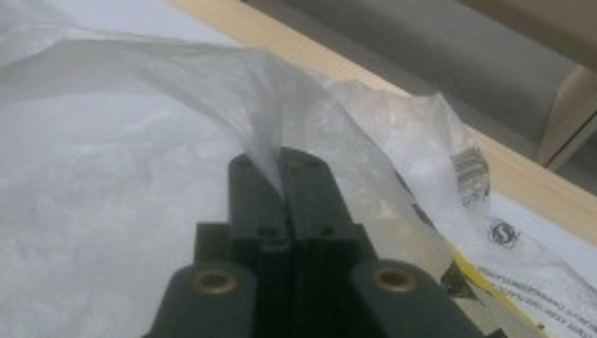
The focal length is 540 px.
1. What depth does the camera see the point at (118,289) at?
Approx. 0.258 meters.
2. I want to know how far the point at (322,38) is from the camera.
Approx. 1.865 meters.
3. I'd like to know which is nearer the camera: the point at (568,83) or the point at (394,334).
The point at (394,334).
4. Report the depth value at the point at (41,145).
Approx. 0.304 meters.
